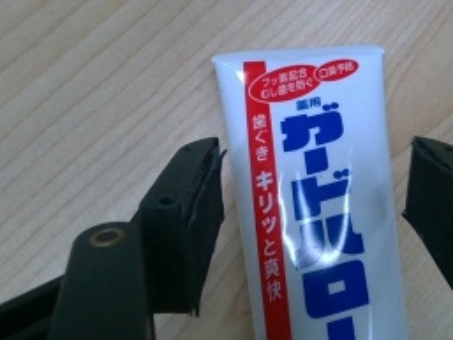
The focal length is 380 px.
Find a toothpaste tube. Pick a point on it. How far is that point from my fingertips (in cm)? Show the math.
Where the fingertips would meet: at (307, 170), depth ≈ 11.4 cm
Toothpaste tube: at (302, 96), depth ≈ 12.6 cm
Ahead = object depth - fingertip depth = 12.6 - 11.4 = 1.2 cm
Right of the fingertips ≈ -0.1 cm
Down from the fingertips ≈ -2.3 cm
Total distance = √(ahead² + right² + down²) = √(1.2² + (-0.1)² + (-2.3)²) = 2.6 cm
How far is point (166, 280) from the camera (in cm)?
7.0
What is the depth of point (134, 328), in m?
0.048
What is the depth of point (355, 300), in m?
0.102
